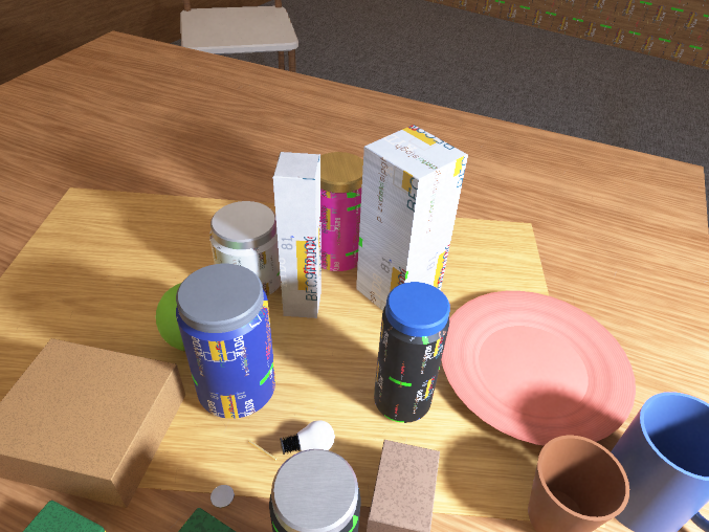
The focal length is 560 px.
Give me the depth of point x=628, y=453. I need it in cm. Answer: 47.7cm.
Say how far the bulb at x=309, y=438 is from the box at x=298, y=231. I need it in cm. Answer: 20.5cm.
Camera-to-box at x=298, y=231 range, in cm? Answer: 58.4cm.
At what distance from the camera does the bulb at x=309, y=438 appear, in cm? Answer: 53.1cm.
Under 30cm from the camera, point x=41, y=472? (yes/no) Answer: No.
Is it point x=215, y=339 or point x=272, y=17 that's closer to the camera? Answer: Point x=215, y=339.
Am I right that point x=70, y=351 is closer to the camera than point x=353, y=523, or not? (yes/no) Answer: No.
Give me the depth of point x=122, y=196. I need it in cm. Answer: 83.6cm.
